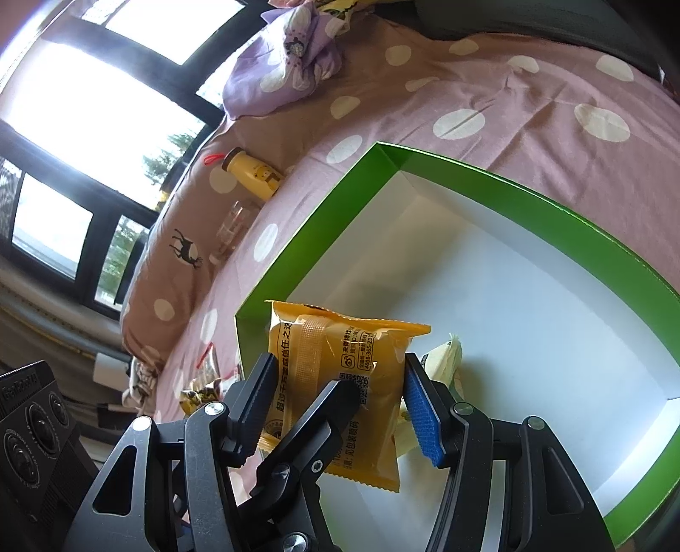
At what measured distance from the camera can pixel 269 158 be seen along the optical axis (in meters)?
0.490

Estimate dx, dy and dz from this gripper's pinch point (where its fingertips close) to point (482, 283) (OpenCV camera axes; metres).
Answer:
(0.095, -0.041, 0.027)

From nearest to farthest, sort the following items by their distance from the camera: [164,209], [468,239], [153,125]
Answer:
[468,239]
[164,209]
[153,125]

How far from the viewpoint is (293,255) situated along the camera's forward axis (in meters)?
0.215

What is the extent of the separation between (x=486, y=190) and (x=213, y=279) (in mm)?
578

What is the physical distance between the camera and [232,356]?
0.357 metres

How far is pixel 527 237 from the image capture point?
4.59 inches

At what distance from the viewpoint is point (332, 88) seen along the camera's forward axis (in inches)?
16.95

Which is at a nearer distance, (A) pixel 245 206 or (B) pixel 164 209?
(A) pixel 245 206

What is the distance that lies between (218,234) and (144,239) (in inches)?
35.83

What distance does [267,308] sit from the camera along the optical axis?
23.3 centimetres

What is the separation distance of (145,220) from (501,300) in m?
1.373

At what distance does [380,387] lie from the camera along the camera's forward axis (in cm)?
10.2

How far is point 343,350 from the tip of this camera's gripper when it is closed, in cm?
2.5

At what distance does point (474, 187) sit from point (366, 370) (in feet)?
0.374

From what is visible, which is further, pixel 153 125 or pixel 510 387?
pixel 153 125

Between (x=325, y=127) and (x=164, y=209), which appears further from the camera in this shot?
(x=164, y=209)

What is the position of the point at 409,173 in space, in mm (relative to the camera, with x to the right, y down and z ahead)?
(58, -96, 193)

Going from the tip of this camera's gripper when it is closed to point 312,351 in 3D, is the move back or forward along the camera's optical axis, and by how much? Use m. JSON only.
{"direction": "back", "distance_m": 0.018}

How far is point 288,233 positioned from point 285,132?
0.266 meters

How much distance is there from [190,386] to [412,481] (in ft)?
1.393

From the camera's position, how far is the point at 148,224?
1.003 m

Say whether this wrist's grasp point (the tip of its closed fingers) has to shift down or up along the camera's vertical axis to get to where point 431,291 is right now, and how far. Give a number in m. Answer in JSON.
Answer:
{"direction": "up", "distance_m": 0.036}

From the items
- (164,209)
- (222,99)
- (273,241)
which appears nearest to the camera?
(273,241)

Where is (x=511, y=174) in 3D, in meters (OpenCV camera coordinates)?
(0.147, -0.099, 0.171)

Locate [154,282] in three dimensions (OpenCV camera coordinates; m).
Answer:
(-0.494, -0.023, 0.579)

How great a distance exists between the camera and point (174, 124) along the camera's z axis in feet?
2.841
